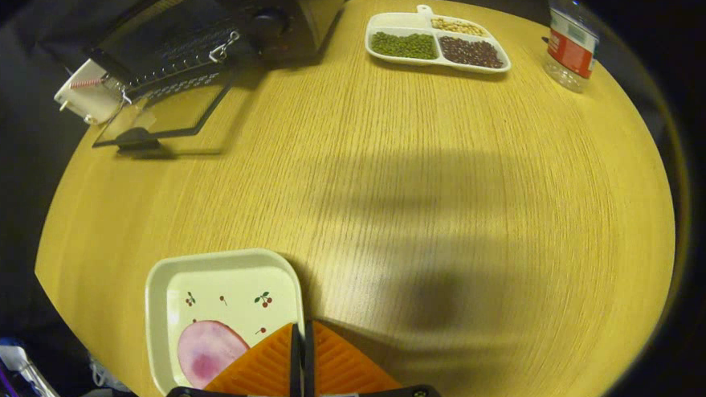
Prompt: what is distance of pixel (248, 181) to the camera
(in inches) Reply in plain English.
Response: From the viewpoint of this photo, pixel (248, 181) is 7.8 inches away.

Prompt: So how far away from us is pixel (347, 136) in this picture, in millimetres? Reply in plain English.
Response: The z-distance from the camera to pixel (347, 136) is 200 millimetres.

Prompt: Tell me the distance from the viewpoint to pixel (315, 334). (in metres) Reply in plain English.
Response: Seen from the camera, pixel (315, 334) lies at a depth of 0.116 metres.

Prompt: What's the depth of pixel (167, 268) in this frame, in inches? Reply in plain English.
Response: The range from the camera to pixel (167, 268) is 6.2 inches.

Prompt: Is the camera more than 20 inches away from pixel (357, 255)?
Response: no

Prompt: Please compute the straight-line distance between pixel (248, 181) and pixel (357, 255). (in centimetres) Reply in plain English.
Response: The Euclidean distance from pixel (248, 181) to pixel (357, 255) measures 11.3 centimetres.

